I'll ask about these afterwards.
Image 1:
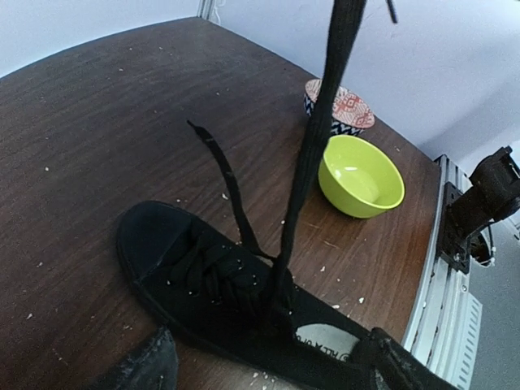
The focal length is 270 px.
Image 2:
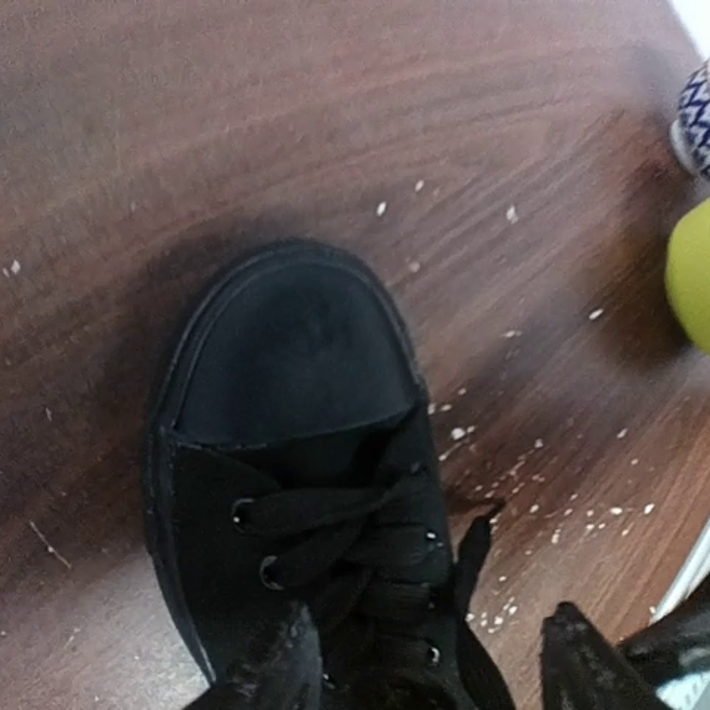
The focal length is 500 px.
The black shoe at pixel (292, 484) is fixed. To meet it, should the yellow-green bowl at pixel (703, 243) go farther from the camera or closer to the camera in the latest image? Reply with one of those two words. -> Closer
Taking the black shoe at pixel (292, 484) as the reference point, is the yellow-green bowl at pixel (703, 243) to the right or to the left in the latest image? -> Right
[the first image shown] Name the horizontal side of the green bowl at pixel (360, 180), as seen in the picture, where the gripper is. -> Left
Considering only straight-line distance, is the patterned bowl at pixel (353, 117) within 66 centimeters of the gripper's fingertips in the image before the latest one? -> Yep
